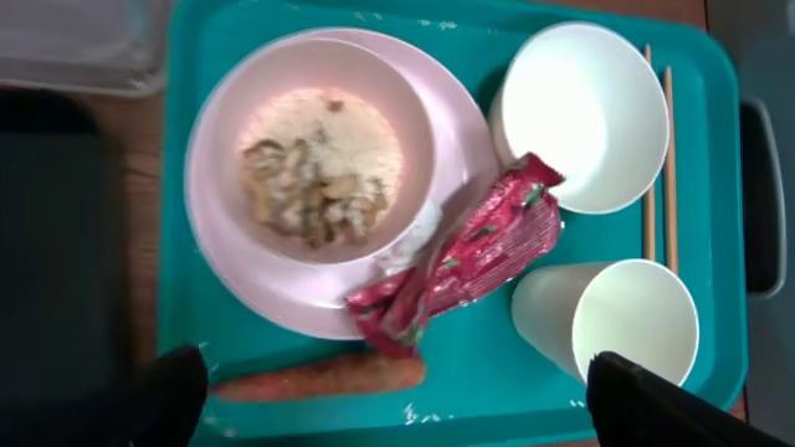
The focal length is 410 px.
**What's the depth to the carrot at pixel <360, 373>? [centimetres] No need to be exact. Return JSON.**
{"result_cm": 23}

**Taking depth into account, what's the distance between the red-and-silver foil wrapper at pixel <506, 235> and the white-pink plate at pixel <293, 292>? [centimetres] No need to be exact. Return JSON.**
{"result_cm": 12}

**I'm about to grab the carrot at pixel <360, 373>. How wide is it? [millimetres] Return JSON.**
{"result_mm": 18}

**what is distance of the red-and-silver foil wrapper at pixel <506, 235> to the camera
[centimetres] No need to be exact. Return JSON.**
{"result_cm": 21}

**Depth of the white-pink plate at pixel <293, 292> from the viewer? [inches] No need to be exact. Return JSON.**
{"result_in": 9}

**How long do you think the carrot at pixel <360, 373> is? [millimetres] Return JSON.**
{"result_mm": 120}

